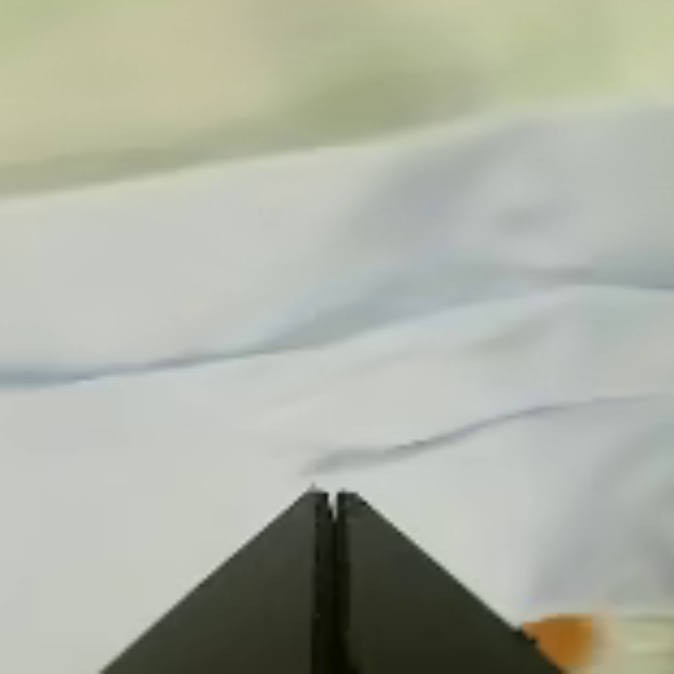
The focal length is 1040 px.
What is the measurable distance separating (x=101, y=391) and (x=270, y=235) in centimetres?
6.9

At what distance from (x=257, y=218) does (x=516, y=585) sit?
17.3 cm

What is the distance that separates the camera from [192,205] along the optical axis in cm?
30.5

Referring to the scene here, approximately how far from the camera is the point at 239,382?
1.065 ft

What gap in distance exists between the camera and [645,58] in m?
0.359

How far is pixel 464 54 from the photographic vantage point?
1.084ft

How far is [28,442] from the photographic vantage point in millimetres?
302

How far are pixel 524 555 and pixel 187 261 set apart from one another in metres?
0.172

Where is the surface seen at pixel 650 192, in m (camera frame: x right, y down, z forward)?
(0.112, -0.052, 0.373)

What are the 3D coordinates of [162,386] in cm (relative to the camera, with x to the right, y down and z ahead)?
(-5.3, 1.5, 31.4)

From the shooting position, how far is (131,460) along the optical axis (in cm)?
31.6

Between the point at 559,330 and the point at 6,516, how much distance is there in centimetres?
19.6

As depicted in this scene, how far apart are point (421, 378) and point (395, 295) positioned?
0.101 feet

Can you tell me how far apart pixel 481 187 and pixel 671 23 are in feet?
0.296

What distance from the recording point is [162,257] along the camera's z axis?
305mm

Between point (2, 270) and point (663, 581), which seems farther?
point (663, 581)

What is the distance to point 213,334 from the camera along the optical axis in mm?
318

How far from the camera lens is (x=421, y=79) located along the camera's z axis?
0.326m

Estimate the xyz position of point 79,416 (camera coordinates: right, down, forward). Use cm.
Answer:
(-7.6, 2.4, 30.6)
